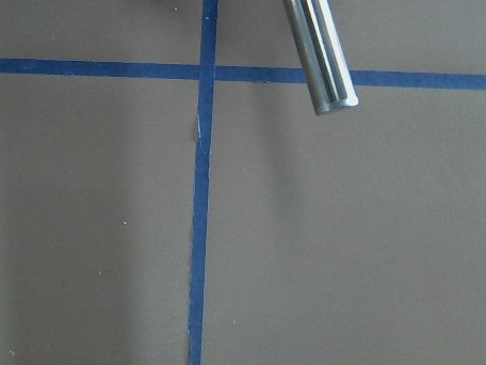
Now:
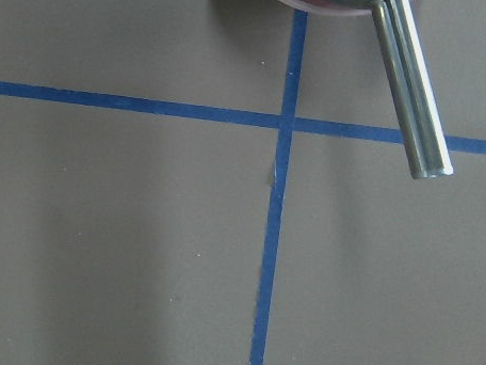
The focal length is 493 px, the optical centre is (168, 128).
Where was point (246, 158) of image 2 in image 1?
[167, 114]
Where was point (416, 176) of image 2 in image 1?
[318, 112]
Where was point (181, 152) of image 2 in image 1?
[97, 113]
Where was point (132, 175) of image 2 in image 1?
[46, 143]
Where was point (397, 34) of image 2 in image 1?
out of view
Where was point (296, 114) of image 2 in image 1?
[216, 62]
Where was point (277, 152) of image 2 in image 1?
[199, 104]
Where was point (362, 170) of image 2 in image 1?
[292, 116]
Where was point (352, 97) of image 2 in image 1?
[275, 38]
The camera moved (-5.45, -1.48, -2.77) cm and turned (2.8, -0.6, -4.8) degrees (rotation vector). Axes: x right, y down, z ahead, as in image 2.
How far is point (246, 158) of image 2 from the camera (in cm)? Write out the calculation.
Match in image 1: (167, 114)
Lens distortion: small
Corrected for the turn = (167, 114) rotated by (-2.8, 0.6, 4.8) degrees = (172, 138)
Disparity in x = 172 - 246 = -74 px
Pixels from centre = 172 - 168 = 4 px
Depth = (focal length * move right - pixels from centre * move ahead) / disparity = (493 * (-5.45) - 4 * (-2.77)) / (-74) = (-2686.85 - (-11.08)) / (-74) = -2675.77 / (-74) = 36.2 cm
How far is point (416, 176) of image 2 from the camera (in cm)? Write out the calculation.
Match in image 1: (318, 112)
Lens distortion: small
Corrected for the turn = (318, 112) rotated by (-2.8, 0.6, 4.8) degrees = (323, 149)
Disparity in x = 323 - 416 = -93 px
Pixels from centre = 323 - 168 = 155 px
Depth = (focal length * move right - pixels from centre * move ahead) / disparity = (493 * (-5.45) - 155 * (-2.77)) / (-93) = (-2686.85 - (-429.35)) / (-93) = -2257.5 / (-93) = 24.3 cm
